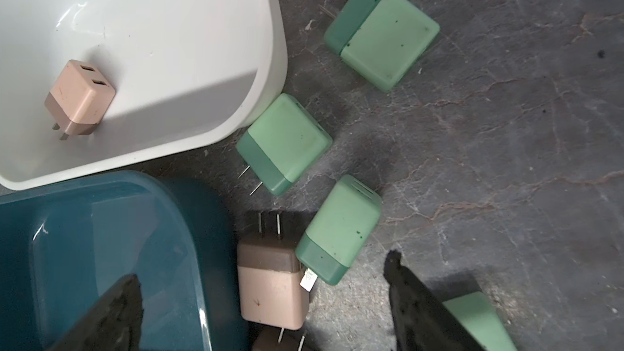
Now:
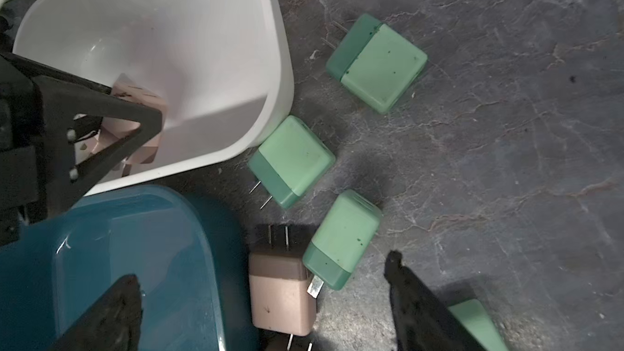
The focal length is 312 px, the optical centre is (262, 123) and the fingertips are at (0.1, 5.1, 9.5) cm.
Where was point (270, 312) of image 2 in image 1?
[260, 305]
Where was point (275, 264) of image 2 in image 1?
[265, 254]
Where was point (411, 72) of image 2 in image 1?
[421, 45]
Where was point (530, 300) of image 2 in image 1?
[538, 293]
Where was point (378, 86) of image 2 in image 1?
[383, 61]
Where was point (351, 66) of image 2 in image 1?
[352, 37]
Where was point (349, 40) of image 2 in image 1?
[350, 7]
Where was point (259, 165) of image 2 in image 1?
[248, 148]
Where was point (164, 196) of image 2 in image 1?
[142, 183]
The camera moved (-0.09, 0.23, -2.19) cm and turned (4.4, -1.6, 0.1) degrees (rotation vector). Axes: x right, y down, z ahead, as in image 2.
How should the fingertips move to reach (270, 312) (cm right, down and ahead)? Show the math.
In image 1: (260, 305)
Lens distortion: small
With the camera's turn undone = (260, 305) rotated by (-4.4, 1.6, -0.1) degrees = (269, 339)
Shift in y = 339 - 312 = 27 px
Pixels from centre = 339 - 123 = 216 px
Depth = (focal length · move down - pixels from centre · move ahead) / shift = (312 · 0.23 - 216 · (-2.19)) / 27 = (71.76 - (-473.04)) / 27 = 544.8 / 27 = 20.2 cm
Right of the camera ≈ 0.5 cm
Down from the camera ≈ 11.4 cm
From the fingertips = (right, down, depth) - fingertips = (0.5, 11.4, 20.2) - (0.1, 5.1, 9.5) = (0.4, 6.3, 10.7) cm
Between the fingers? no
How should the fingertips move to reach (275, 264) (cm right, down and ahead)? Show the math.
In image 1: (265, 254)
Lens distortion: small, but non-square pixels can throw off triangulation
Depth ≈ 20.3 cm
Right of the camera ≈ 0.8 cm
Down from the camera ≈ 8.5 cm
From the fingertips = (right, down, depth) - fingertips = (0.8, 8.5, 20.3) - (0.1, 5.1, 9.5) = (0.7, 3.4, 10.8) cm
Between the fingers? no
